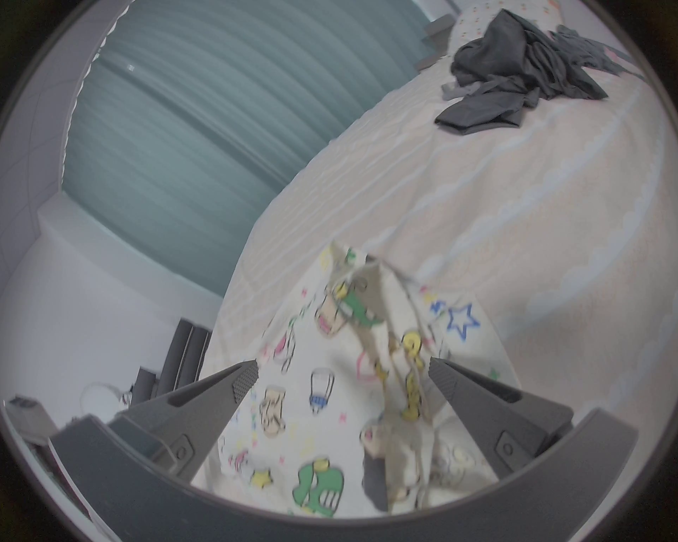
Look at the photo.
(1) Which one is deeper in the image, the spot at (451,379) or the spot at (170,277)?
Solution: The spot at (170,277)
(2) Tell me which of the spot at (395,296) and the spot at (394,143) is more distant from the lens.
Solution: The spot at (394,143)
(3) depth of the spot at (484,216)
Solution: About 5.2 in
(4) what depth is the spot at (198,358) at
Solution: About 56.6 in
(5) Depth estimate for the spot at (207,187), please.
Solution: About 47.3 in
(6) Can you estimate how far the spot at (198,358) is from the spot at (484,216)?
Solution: About 87.0 in
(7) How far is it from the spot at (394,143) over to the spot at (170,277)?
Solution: About 94.9 in
